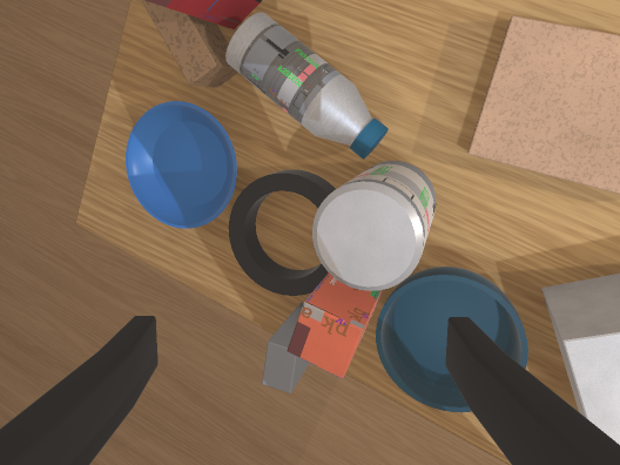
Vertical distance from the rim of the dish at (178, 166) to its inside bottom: 17 millimetres
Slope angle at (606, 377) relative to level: 0°
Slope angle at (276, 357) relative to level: 0°
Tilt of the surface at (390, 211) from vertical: 90°
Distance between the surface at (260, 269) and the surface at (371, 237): 163 millimetres
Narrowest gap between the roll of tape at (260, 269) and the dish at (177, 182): 6 millimetres
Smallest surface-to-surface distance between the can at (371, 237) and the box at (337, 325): 14 millimetres
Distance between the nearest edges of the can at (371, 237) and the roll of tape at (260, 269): 6 millimetres
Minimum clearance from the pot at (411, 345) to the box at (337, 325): 5 millimetres
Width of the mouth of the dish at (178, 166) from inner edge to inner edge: 109 millimetres
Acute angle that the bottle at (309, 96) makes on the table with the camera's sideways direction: 38°
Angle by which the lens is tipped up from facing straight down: 23°
